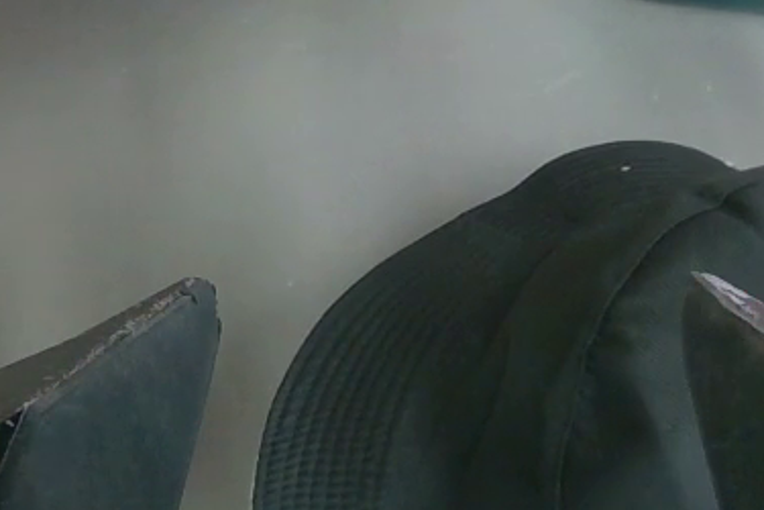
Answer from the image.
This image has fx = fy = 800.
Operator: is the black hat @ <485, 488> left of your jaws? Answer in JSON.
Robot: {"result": false}
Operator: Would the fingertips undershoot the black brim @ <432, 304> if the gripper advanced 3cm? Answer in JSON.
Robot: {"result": true}
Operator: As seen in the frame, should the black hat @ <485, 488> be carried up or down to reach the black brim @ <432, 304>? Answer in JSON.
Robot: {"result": "up"}
